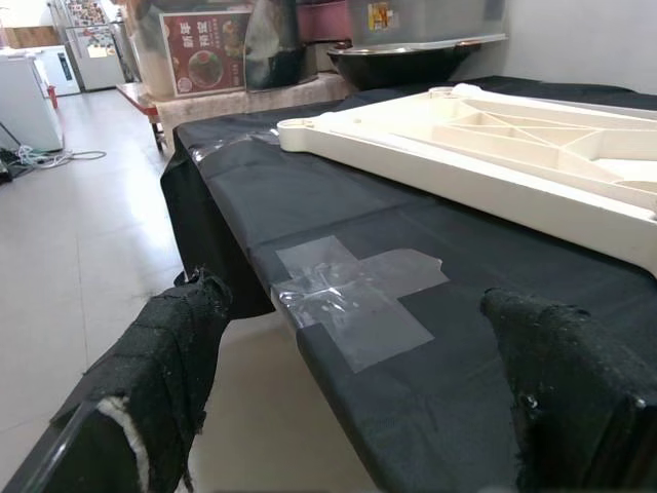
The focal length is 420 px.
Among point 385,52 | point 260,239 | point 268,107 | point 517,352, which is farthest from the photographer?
point 268,107

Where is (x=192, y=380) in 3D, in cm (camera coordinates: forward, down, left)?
(8.0, 2.6, 2.7)

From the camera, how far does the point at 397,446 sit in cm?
18.5

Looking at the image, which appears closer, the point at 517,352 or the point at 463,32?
the point at 517,352

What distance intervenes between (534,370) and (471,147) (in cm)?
45.5

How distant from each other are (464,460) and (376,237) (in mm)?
201

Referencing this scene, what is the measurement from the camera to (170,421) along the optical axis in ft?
0.237

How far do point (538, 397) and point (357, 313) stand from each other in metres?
0.188

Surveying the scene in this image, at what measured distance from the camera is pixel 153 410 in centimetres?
6.7

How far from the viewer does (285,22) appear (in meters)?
1.076

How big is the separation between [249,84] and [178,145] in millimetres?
371

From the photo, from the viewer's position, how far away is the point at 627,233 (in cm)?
28.8

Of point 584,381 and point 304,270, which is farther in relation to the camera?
point 304,270

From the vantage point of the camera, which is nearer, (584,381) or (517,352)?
(584,381)

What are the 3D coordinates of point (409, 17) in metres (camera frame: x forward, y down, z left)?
(0.875, -0.480, -0.158)

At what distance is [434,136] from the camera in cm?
53.4

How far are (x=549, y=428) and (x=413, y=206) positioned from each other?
33.4 centimetres

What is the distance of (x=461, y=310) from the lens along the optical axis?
263 mm

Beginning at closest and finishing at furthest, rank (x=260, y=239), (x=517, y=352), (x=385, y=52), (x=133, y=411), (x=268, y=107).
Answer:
1. (x=133, y=411)
2. (x=517, y=352)
3. (x=260, y=239)
4. (x=385, y=52)
5. (x=268, y=107)

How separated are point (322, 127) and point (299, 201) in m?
0.154

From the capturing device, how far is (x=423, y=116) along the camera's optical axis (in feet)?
2.132

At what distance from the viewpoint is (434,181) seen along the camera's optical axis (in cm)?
41.1

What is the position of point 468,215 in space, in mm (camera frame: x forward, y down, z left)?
(380, -28, -122)
